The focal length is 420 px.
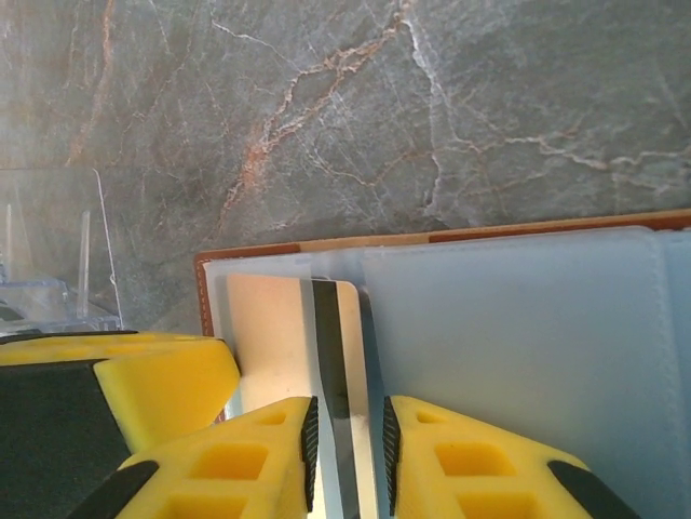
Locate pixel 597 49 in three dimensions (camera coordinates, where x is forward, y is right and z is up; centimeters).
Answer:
(6.4, 3.8, 3.1)

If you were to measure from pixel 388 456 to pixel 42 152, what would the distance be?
0.994 ft

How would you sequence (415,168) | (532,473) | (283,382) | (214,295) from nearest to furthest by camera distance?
(532,473) → (415,168) → (283,382) → (214,295)

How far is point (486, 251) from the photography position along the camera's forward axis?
7.5 centimetres

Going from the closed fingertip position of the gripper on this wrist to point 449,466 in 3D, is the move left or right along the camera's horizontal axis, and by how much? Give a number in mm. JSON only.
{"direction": "right", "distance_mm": 17}

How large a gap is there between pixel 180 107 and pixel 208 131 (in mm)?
19

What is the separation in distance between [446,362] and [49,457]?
0.088 meters

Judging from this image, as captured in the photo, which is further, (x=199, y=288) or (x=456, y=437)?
(x=199, y=288)

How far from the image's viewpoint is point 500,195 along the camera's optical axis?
0.078 m

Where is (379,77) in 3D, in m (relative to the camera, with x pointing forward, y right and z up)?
(0.091, 0.006, 0.038)

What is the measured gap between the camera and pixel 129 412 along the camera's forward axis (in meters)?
0.097

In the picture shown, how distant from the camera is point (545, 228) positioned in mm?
73

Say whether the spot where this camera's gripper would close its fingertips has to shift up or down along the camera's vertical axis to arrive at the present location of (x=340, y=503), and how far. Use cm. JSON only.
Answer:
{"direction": "down", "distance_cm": 2.7}

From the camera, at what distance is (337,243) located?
0.352 ft

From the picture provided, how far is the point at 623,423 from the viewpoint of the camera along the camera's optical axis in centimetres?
6.5

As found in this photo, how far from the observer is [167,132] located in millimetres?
158

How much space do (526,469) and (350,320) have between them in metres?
0.045

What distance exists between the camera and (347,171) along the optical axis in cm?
10.2

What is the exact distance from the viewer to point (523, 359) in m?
0.073

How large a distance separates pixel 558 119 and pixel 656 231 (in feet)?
0.076

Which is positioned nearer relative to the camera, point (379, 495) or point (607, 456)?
point (607, 456)

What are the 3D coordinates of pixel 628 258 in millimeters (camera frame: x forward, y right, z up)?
(61, 41, 0)

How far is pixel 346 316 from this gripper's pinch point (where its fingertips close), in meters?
0.022

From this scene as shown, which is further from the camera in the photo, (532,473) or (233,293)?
(233,293)

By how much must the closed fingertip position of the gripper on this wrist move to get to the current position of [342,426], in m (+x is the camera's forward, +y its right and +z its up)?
(0.007, -0.002, -0.006)

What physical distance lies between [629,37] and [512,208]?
30 millimetres

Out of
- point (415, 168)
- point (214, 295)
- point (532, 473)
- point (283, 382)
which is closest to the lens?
point (532, 473)
